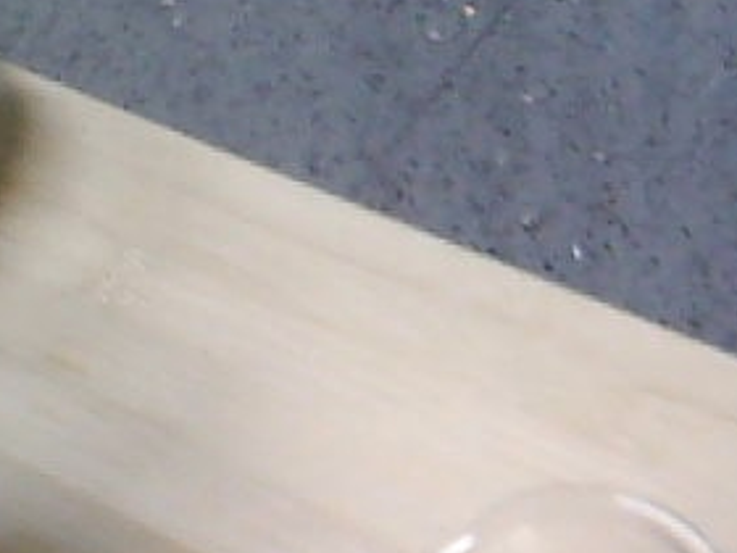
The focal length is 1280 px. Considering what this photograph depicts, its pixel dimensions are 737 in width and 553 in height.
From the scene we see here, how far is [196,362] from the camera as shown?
295mm

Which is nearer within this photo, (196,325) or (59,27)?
(196,325)

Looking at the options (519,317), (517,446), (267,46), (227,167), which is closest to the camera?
(517,446)

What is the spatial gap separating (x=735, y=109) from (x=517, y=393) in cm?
12.8

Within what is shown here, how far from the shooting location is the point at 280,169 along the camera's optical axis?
35.8 centimetres

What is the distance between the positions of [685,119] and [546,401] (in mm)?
118

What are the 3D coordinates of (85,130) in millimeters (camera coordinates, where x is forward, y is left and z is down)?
(348, 72, -37)

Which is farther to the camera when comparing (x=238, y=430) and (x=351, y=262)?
(x=351, y=262)

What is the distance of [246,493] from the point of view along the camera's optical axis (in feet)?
0.890

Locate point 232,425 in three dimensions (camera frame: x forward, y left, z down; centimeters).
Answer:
(28.3, 2.9, 3.2)

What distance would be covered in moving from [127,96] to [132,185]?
58mm

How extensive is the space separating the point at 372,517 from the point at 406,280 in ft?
0.210

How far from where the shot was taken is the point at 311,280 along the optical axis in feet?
1.007

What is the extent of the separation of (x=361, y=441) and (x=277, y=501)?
2.2cm

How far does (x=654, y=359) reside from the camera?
11.05 inches

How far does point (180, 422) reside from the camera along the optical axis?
0.285 m

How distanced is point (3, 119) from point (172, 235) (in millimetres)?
64

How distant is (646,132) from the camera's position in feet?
1.162

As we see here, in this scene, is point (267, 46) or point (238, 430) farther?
point (267, 46)

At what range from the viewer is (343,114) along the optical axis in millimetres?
370

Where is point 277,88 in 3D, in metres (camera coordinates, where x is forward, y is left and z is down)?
(0.380, 0.025, -0.054)

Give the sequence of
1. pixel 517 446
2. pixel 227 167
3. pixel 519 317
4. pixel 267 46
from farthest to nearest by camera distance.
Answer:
pixel 267 46 → pixel 227 167 → pixel 519 317 → pixel 517 446

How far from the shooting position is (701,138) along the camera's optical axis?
351 mm
